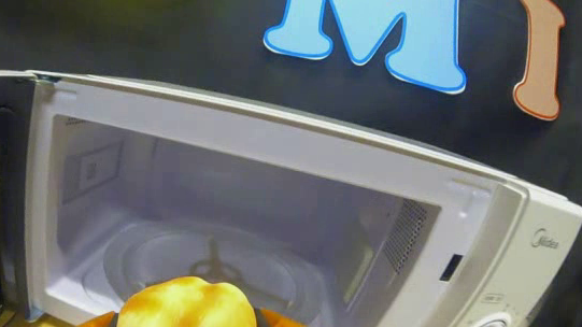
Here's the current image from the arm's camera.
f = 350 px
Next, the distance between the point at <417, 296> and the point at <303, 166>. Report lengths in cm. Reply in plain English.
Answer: The estimated distance from the point at <303, 166> to the point at <417, 296> is 12.2 cm.
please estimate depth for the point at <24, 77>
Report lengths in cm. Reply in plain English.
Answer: The point at <24, 77> is at a depth of 16.3 cm.
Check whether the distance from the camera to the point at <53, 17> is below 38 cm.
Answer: no
